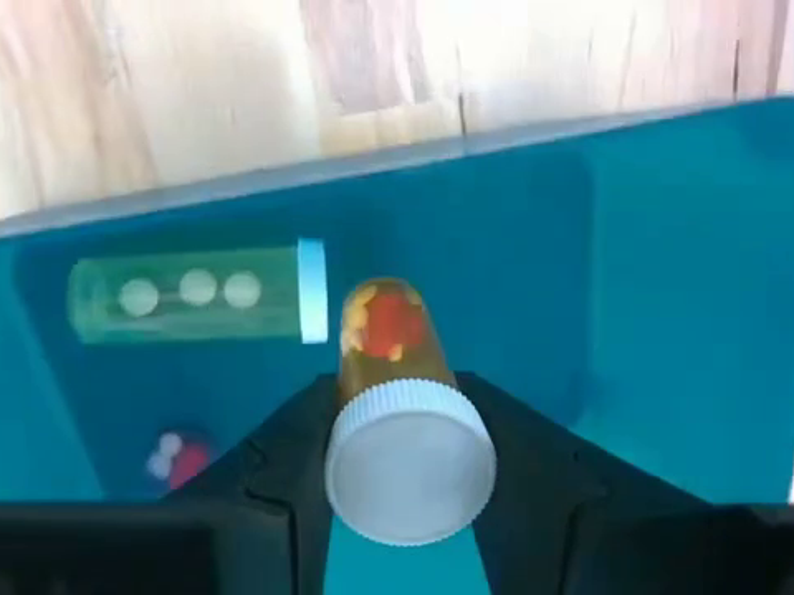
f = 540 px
three-part end effector move to the amber bottle at 387,333 - 3 millimeters to the left, then 16 millimeters up, then 7 millimeters back.
the green bottle at 199,295 camera range - 142 millimeters.
hand lateral shift for the green bottle at 199,295 - 49 millimeters to the left.
gripper-frame up/down to the green bottle at 199,295 - 7 millimeters up.
